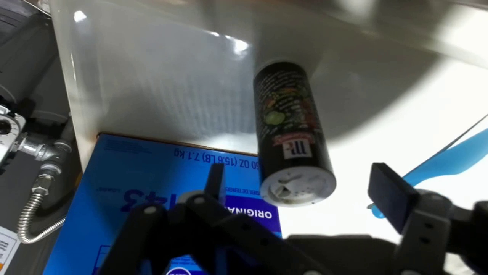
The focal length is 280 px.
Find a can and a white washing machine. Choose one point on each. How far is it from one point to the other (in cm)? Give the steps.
Can: at (291, 118), depth ≈ 15.8 cm
White washing machine: at (152, 88), depth ≈ 20.8 cm
Gap across the image ≈ 9.9 cm
Depth gap = 20.8 − 15.8 = 5.0 cm
Total distance = √(gap across the image² + depth gap²) = √(9.9² + 5.0²) = 11.1 cm
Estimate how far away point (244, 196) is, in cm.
23.5
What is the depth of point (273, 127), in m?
0.158
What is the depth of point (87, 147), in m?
0.254
